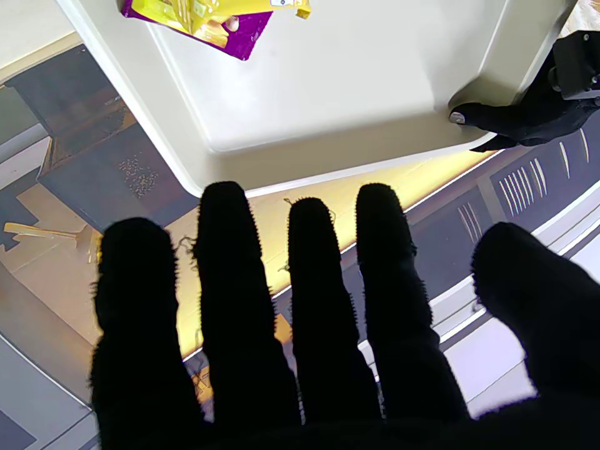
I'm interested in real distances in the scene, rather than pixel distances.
From the spot at pixel column 545, row 197 to the spot at pixel column 83, row 54 it is 84.7 centimeters.
The nearer to the camera, of the spot at pixel column 259, row 92 and the spot at pixel column 83, row 54, is the spot at pixel column 259, row 92.
The distance between the lens and the spot at pixel column 14, row 413 is 53.6 centimeters.
The distance from the camera to the spot at pixel column 21, row 88 is 46.2 centimeters.
The straight-line distance between the spot at pixel column 14, row 413 and the spot at pixel column 180, row 278 is 29.9 centimeters.
As the crow flies, the spot at pixel column 21, row 88 to the spot at pixel column 259, row 92 is 35.4 centimeters.
The camera's distance to the spot at pixel column 590, row 231 is greater than its distance to the spot at pixel column 180, row 278 by 16.0 centimeters.
From where the picture was taken, the spot at pixel column 545, row 197 is about 67.7 centimeters away.
